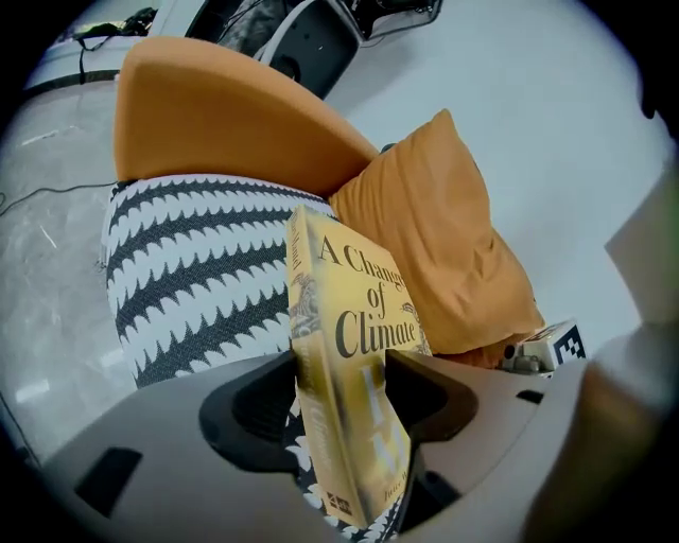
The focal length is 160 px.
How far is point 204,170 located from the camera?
18.3 centimetres

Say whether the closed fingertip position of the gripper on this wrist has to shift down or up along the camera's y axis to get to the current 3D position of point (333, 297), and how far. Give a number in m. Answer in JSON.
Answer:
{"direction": "up", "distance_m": 0.038}

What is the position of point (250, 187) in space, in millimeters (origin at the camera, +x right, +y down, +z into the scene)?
(-148, -144, 230)

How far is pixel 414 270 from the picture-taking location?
285mm

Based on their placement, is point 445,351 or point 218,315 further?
point 445,351

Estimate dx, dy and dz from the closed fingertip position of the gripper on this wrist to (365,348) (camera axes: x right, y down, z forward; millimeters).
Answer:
(9, -3, -8)

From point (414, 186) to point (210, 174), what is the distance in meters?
0.35

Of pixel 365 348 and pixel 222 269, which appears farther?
pixel 222 269

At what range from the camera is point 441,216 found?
0.803ft

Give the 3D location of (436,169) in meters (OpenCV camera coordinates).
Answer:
(0.178, -0.192, 0.239)

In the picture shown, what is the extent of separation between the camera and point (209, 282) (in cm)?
13.5

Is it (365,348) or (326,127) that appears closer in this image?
(365,348)

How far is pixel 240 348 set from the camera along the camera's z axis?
12.8cm

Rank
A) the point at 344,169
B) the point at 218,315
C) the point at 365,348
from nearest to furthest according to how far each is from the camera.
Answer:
1. the point at 365,348
2. the point at 218,315
3. the point at 344,169

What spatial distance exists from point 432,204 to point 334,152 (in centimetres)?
22.5

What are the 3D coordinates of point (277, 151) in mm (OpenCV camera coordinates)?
(-109, -215, 232)

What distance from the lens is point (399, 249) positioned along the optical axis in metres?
0.30

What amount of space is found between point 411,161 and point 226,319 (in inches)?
14.99

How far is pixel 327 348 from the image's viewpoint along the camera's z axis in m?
0.09

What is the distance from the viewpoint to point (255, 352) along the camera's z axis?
0.13 m

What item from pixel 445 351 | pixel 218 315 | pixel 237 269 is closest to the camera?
pixel 218 315

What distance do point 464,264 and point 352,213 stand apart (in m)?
0.26

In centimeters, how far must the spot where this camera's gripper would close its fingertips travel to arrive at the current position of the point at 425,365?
5.9

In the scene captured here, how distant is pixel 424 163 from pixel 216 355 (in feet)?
1.34

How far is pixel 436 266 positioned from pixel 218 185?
379mm

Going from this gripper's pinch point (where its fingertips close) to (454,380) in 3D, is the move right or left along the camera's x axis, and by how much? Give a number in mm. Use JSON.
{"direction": "right", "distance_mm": 34}

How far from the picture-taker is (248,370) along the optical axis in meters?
0.06
